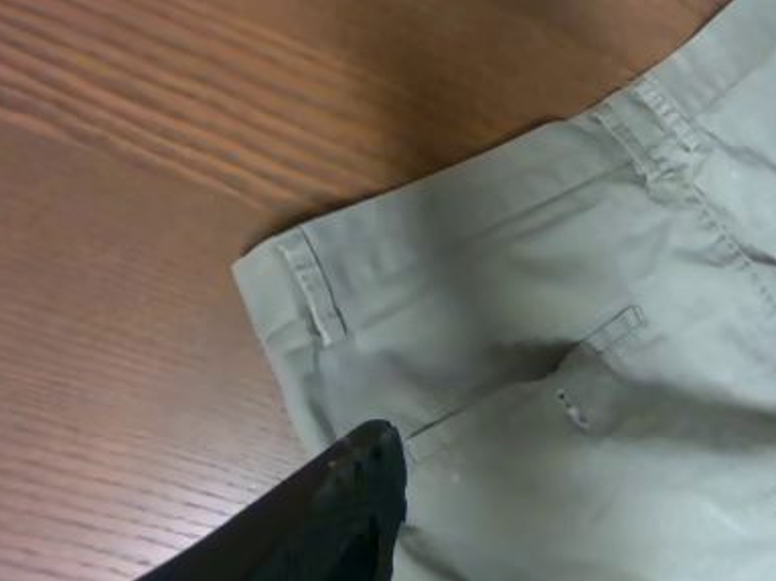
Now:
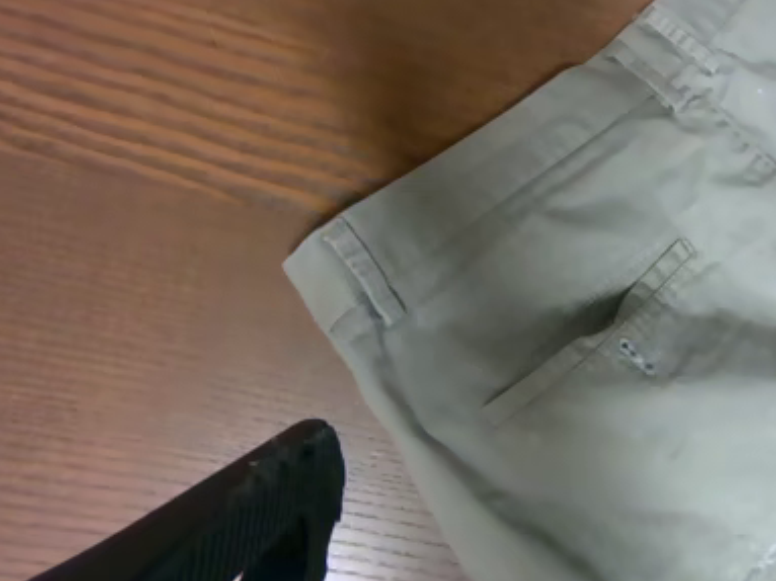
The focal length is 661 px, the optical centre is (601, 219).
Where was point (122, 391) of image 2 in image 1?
[136, 387]
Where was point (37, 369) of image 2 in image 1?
[56, 355]
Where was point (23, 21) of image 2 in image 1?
[96, 18]
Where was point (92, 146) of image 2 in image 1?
[142, 144]
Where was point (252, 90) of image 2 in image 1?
[302, 108]
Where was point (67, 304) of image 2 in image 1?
[96, 295]
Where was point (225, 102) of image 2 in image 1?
[275, 117]
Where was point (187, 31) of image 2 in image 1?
[248, 45]
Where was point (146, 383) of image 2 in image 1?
[161, 381]
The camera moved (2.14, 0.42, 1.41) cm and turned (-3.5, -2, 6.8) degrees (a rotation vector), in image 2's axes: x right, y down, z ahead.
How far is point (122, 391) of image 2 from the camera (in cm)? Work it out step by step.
In image 1: (136, 387)
Lens distortion: small
Without the rotation = (136, 387) rotated by (3.5, 2, -6.8) degrees = (196, 392)
Disparity in x = 196 - 122 = 74 px
Pixels from centre = 196 - 601 = -405 px
Depth = (focal length * move right - pixels from centre * move ahead) / disparity = (661 * 2.14 - (-405) * 1.41) / 74 = (1414.54 - (-571.05)) / 74 = 1985.59 / 74 = 26.8 cm
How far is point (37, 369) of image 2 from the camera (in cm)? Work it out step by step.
In image 1: (56, 355)
Lens distortion: too large to triangulate
Depth by eye ≈ 26.0 cm
